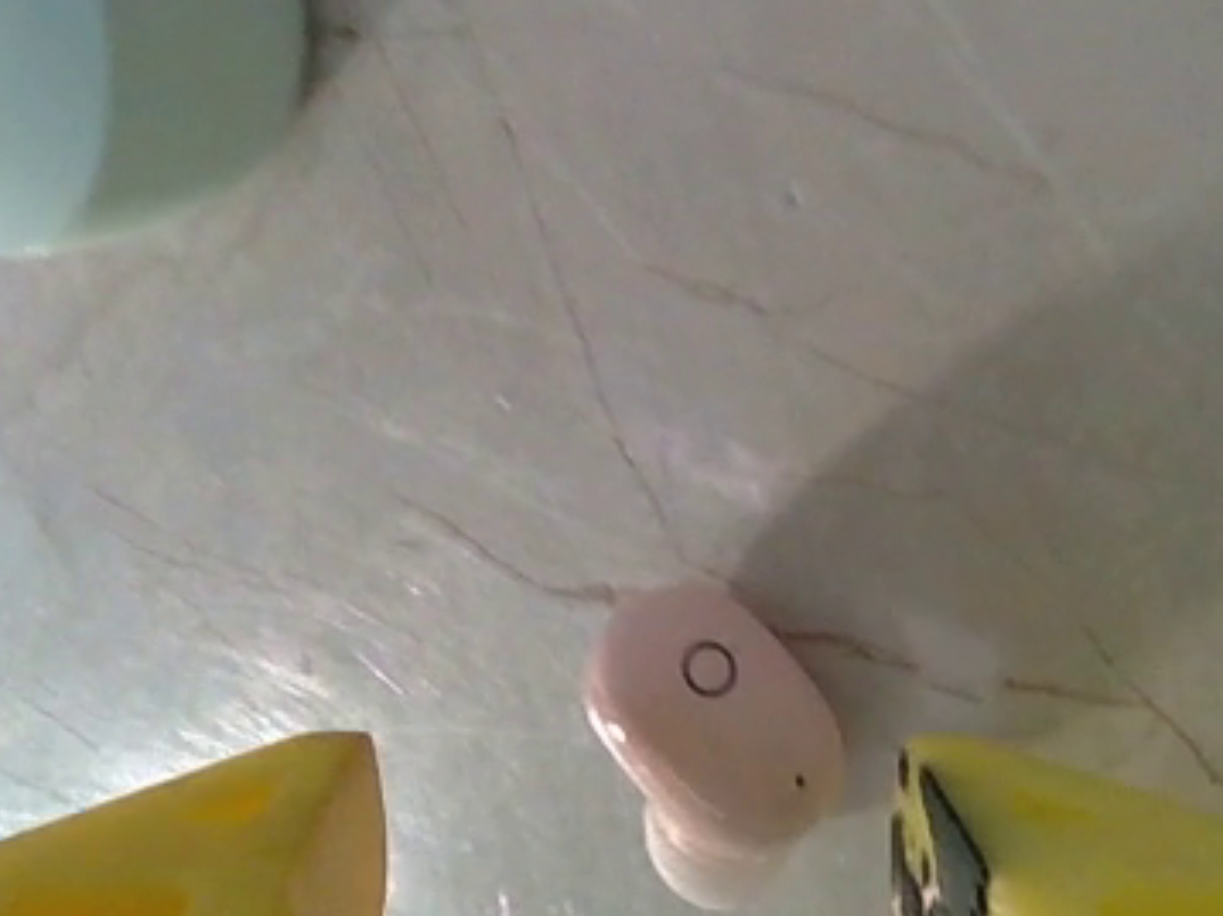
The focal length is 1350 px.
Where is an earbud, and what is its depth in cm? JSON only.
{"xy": [705, 705], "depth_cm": 9.9}
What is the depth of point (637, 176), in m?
0.104
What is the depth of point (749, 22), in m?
0.095
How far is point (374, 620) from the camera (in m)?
0.137
